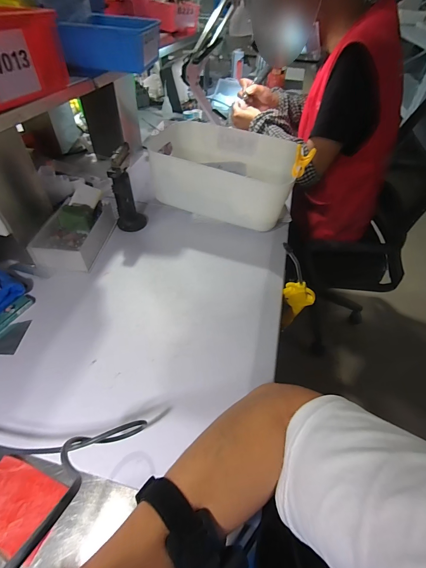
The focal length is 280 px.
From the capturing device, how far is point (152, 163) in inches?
21.99

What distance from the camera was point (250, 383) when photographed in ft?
1.210

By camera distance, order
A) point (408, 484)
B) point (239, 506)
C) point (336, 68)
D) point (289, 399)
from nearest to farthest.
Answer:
point (408, 484), point (239, 506), point (289, 399), point (336, 68)

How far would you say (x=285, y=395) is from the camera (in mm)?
285

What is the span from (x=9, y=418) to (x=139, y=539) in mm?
224

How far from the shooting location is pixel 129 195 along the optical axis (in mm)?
541

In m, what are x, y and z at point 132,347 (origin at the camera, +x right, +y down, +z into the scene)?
(-0.115, 0.090, 0.397)

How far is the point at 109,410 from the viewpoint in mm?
336

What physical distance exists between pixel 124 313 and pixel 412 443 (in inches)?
14.62

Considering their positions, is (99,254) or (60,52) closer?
(60,52)

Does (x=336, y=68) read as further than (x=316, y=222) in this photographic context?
No

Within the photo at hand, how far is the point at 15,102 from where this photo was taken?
357 millimetres

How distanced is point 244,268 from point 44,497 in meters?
0.407

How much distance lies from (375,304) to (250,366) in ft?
4.440

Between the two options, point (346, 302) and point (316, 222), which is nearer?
point (316, 222)

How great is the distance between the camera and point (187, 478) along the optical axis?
0.228 m

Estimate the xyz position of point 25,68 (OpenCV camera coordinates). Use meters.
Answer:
(-0.242, -0.277, 0.358)

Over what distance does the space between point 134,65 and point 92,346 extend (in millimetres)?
508

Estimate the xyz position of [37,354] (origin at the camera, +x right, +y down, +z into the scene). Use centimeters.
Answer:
(-24.2, 9.8, 38.5)

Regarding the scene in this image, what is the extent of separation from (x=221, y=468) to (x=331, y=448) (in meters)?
0.090

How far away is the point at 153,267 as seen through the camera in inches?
19.70

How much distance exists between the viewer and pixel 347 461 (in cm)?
20.1

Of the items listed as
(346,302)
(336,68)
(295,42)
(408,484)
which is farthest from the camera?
(346,302)
